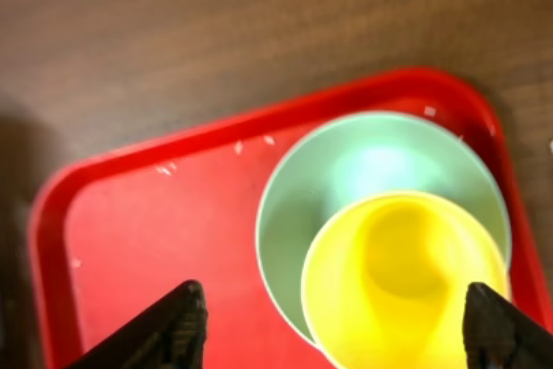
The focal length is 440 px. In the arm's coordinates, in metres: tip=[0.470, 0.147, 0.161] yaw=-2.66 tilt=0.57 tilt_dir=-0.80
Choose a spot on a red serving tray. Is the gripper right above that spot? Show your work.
Red serving tray: at (142, 225)
Where the gripper would land: (383, 235)
Error right in the picture ≈ -0.156 m
Error up in the picture ≈ 0.000 m
Picture right, in the arm's axes = (cos(yaw), sin(yaw)) = (cos(-2.66), sin(-2.66)) = (-0.886, -0.463)
Picture up, in the arm's axes = (-sin(yaw), cos(yaw)) = (0.463, -0.886)
Move = error right × picture right + error up × picture up = -0.156 × (-0.886, -0.463) + 0.000 × (0.463, -0.886) = (0.138, 0.072) m
Target = tip + move = (0.470, 0.147) + (0.138, 0.072) = (0.608, 0.219) m
Distance to move = √(0.138² + 0.072²) = 0.156 m
Lined up (within 0.02 m)? 0.156 ≥ 0.02, so no
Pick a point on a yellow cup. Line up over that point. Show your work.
Yellow cup: at (402, 249)
Where the gripper would land: (383, 235)
Error right in the picture ≈ 0.010 m
Error up in the picture ≈ -0.009 m
Picture right, in the arm's axes = (cos(yaw), sin(yaw)) = (cos(-2.66), sin(-2.66)) = (-0.886, -0.463)
Picture up, in the arm's axes = (-sin(yaw), cos(yaw)) = (0.463, -0.886)
Move = error right × picture right + error up × picture up = 0.010 × (-0.886, -0.463) + (-0.009) × (0.463, -0.886) = (-0.013, 0.003) m
Target = tip + move = (0.470, 0.147) + (-0.013, 0.003) = (0.457, 0.150) m
Distance to move = √((-0.013)² + 0.003²) = 0.013 m
Already lined up (within 0.02 m)? 0.013 < 0.02, so yes
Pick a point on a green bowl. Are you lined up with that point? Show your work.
Green bowl: at (375, 153)
Where the gripper would land: (383, 235)
Error right in the picture ≈ -0.004 m
Error up in the picture ≈ 0.044 m
Picture right, in the arm's axes = (cos(yaw), sin(yaw)) = (cos(-2.66), sin(-2.66)) = (-0.886, -0.463)
Picture up, in the arm's axes = (-sin(yaw), cos(yaw)) = (0.463, -0.886)
Move = error right × picture right + error up × picture up = -0.004 × (-0.886, -0.463) + 0.044 × (0.463, -0.886) = (0.024, -0.037) m
Target = tip + move = (0.470, 0.147) + (0.024, -0.037) = (0.494, 0.110) m
Distance to move = √(0.024² + (-0.037)²) = 0.044 m
Lined up (within 0.02 m)? 0.044 ≥ 0.02, so no
